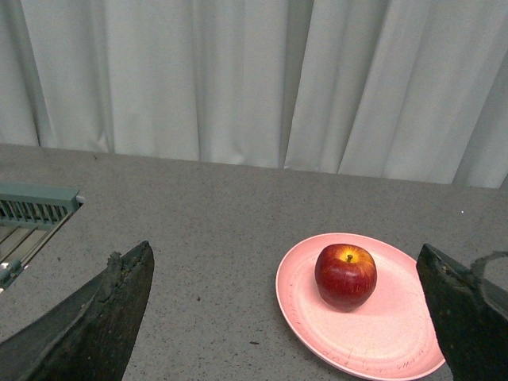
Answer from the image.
<question>Distance from the jaw tips to the apple along the approach axis?
A) 0.301 m
B) 0.202 m</question>
<answer>B)</answer>
<question>What lateral correction lines the TCP up with the apple?
A) right 0.101 m
B) left 0.101 m</question>
<answer>A)</answer>
<question>Relative to the gripper's current aim, how far over and up or down is the plate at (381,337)?
A) left 0.147 m, down 0.278 m
B) left 0.147 m, up 0.278 m
C) right 0.147 m, down 0.278 m
D) right 0.147 m, up 0.278 m</question>
<answer>C)</answer>
<question>Tell me how much farther the gripper must advance to line up with the plate.
A) 0.246 m
B) 0.168 m</question>
<answer>B)</answer>
<question>Looking at the wrist feed, should the fingers be moved up or down to point at the apple?
A) up
B) down</question>
<answer>B)</answer>
